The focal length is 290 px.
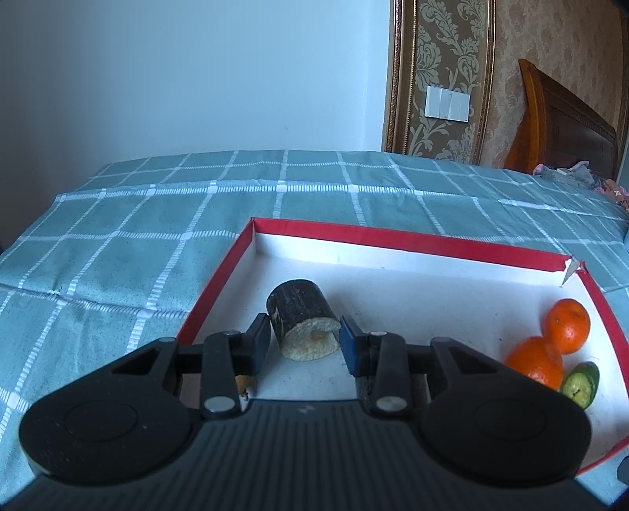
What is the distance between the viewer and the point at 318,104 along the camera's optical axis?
0.691 m

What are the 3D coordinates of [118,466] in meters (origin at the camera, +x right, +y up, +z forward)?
(-0.035, -0.040, 0.034)

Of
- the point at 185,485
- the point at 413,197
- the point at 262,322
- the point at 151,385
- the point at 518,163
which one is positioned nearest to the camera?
the point at 185,485

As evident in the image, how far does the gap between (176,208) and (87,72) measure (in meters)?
0.546

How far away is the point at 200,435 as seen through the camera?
4.8 centimetres

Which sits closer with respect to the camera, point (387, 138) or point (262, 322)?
point (262, 322)

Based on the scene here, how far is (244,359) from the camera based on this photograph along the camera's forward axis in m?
0.095

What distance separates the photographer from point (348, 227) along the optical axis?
0.232 meters

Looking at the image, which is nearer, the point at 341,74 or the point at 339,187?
the point at 339,187

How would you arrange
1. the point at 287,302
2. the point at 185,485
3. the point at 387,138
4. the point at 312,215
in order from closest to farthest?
the point at 185,485, the point at 287,302, the point at 312,215, the point at 387,138

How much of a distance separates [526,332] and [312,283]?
17.7cm

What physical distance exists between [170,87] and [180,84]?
27mm

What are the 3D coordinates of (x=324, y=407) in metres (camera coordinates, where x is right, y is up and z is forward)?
(0.004, -0.036, 0.060)

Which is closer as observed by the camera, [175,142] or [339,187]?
[339,187]

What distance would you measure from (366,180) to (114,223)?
0.337 m

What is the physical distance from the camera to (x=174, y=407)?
2.15 inches

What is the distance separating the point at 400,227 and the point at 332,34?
588 millimetres

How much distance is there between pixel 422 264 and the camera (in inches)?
9.01

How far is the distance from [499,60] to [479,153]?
37.7 cm

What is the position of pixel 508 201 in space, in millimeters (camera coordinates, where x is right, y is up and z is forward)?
(319, 75, 381)

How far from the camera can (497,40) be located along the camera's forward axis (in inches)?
25.96

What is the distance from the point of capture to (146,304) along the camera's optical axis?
0.199m

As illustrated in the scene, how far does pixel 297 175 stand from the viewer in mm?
409
